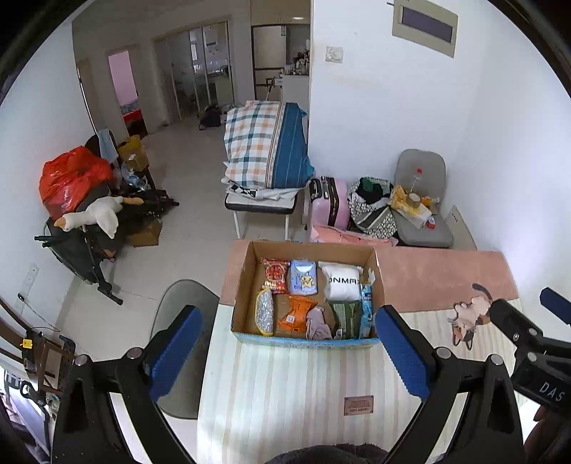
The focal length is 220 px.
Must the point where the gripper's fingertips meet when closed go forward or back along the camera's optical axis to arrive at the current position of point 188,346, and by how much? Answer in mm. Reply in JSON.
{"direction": "back", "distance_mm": 40}

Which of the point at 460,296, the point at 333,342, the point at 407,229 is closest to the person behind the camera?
the point at 333,342

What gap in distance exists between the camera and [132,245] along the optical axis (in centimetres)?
159.9

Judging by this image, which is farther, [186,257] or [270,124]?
[186,257]

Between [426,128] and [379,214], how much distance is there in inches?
24.57

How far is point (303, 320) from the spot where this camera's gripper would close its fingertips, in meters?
0.40

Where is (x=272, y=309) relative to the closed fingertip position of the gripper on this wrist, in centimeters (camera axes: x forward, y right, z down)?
(38.4, -3.5, 12.8)

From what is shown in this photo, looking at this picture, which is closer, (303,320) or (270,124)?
(303,320)

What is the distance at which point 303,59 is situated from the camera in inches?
73.36

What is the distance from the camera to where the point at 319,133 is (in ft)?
3.74

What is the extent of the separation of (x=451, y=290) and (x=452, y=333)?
155mm

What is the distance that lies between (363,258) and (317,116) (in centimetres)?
88.5

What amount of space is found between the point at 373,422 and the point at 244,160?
131.2 centimetres

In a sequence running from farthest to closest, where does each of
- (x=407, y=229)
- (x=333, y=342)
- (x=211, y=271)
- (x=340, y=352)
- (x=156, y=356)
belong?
(x=211, y=271) > (x=407, y=229) > (x=340, y=352) > (x=333, y=342) > (x=156, y=356)

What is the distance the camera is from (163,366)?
67 mm

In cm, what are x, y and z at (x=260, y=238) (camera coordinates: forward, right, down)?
(164.5, -20.2, -3.4)

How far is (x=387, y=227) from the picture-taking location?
118.5 cm

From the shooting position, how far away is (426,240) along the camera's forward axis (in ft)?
3.52

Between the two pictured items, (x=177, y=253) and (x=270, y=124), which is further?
(x=177, y=253)

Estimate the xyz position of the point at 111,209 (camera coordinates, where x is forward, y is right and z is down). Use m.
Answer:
(1.107, -1.181, -0.225)

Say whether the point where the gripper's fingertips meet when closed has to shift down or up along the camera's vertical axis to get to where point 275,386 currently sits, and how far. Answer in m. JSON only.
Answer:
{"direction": "down", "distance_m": 0.301}

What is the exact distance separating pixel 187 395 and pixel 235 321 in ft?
0.83

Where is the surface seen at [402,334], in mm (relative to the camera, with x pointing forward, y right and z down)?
(83, 52, 42)

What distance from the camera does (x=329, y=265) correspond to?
1.903ft

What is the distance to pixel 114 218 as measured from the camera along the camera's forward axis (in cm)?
113.6

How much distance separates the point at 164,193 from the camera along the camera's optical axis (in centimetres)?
171.0

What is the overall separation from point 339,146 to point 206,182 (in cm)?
151.1
